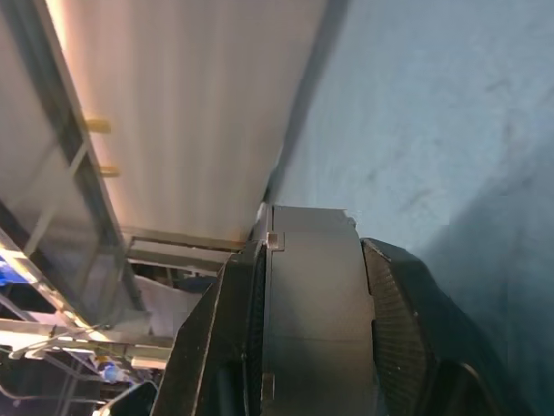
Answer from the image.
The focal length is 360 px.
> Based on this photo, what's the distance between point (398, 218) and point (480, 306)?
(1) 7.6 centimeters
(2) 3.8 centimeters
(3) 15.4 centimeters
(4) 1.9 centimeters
1
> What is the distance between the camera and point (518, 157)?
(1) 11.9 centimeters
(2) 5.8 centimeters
1
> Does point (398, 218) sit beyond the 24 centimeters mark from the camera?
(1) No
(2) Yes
1
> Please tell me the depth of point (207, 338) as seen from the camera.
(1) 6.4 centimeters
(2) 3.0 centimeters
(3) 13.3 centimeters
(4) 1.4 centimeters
1
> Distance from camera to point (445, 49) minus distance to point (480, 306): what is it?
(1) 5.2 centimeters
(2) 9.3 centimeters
1
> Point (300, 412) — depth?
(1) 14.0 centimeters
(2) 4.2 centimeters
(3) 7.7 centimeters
3
